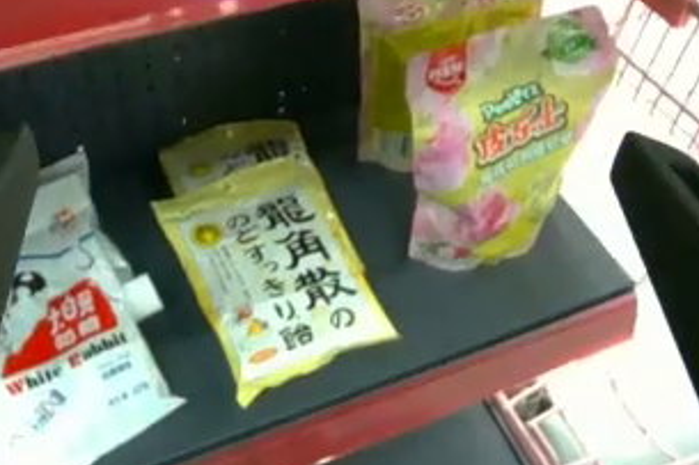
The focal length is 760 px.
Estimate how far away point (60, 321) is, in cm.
53.5
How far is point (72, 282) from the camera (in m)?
0.55
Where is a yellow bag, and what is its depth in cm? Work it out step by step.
Pixel: (287, 269)
Edge pixels: (200, 304), (346, 237)
Apparent size = √((346 − 200)² + (304 − 237)²) = 161 px
Actual size ≈ 12.9 cm
Distance from the camera = focal length × actual size / apparent size = 760 × 12.9 / 161 = 60.9 cm
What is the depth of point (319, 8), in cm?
64.6
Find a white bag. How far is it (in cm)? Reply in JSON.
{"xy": [69, 349], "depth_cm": 52.5}
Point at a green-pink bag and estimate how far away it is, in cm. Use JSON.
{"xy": [505, 143], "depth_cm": 54.4}
